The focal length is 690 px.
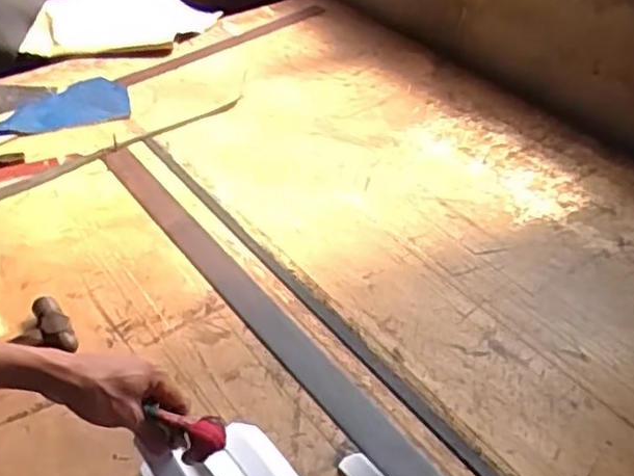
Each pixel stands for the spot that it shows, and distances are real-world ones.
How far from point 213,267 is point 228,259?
0.026m

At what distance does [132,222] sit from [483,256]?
498 millimetres

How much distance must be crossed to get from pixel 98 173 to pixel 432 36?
677mm

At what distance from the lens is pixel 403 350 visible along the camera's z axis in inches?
31.16

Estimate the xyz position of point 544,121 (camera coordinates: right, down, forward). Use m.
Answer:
(0.361, -0.183, 1.141)

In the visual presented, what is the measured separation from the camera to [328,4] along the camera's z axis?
151.3cm

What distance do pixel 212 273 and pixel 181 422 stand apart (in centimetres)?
35.7

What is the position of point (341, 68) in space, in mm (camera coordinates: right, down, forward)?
(45, -314, 1339)

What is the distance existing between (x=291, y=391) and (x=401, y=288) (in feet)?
0.691

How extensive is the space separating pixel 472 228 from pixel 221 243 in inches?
13.68

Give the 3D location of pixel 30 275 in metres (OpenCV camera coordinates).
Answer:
(-0.384, 0.051, 0.915)

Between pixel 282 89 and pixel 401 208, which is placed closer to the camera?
pixel 401 208

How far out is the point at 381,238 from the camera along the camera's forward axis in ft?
3.115

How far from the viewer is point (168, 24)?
151.0 cm

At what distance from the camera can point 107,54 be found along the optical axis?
4.574 ft

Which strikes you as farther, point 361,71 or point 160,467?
point 361,71

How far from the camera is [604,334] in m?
0.803

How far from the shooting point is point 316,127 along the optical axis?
1198 mm

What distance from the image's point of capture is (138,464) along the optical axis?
67.3 centimetres

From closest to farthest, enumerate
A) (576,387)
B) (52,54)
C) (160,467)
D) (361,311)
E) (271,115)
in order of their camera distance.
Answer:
1. (160,467)
2. (576,387)
3. (361,311)
4. (271,115)
5. (52,54)

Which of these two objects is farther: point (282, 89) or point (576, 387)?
point (282, 89)

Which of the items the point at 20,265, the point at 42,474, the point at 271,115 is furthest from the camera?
the point at 271,115

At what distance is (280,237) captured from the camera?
0.974 metres
